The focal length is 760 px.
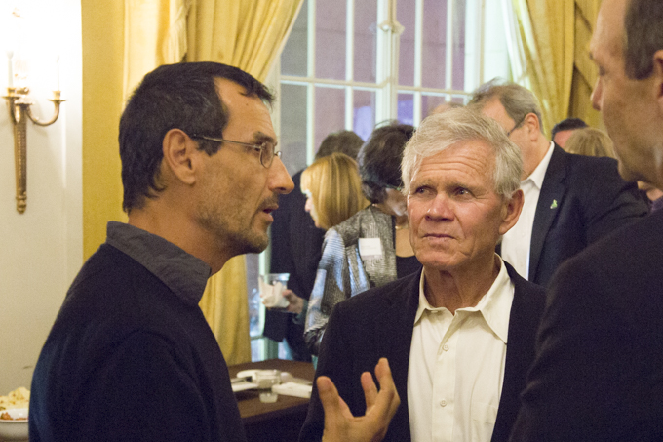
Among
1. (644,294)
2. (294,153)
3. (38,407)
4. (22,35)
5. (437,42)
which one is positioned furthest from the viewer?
(437,42)

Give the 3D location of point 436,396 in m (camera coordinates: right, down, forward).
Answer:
(0.22, 0.37, 1.57)

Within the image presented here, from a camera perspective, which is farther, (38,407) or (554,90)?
(554,90)

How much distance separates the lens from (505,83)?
3.22m

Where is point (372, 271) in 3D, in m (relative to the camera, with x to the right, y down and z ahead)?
(0.17, 0.20, 3.03)

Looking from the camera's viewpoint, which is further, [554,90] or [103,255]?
[554,90]

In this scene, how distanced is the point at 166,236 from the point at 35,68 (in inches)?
91.7

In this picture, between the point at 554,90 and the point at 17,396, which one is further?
the point at 554,90

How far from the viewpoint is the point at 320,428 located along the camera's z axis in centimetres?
159

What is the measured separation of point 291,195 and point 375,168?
39.1 inches

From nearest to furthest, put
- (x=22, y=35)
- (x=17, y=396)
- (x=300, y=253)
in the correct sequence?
1. (x=17, y=396)
2. (x=22, y=35)
3. (x=300, y=253)

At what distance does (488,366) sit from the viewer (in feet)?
5.19

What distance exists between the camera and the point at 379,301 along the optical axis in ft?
5.68

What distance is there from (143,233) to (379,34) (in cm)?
427

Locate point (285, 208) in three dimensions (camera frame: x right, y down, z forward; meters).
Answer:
(-0.25, -0.07, 4.09)

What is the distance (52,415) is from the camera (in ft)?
3.53

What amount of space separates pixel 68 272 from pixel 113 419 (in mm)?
2585

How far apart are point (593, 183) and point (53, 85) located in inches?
90.0

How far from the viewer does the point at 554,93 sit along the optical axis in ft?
18.9

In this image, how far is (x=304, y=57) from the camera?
15.9ft

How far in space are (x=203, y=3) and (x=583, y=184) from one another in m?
2.17

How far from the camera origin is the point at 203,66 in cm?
137

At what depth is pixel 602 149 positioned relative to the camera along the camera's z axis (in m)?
3.65
